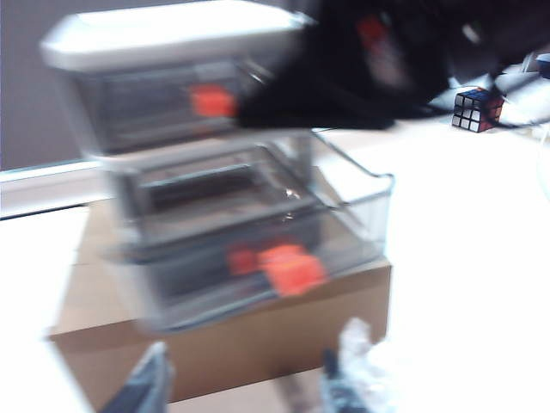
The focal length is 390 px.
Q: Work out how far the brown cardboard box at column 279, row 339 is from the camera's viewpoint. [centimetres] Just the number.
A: 29.0
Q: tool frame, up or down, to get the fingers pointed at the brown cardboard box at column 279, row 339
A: down
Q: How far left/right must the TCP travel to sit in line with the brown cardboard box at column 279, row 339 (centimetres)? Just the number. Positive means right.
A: 0.6
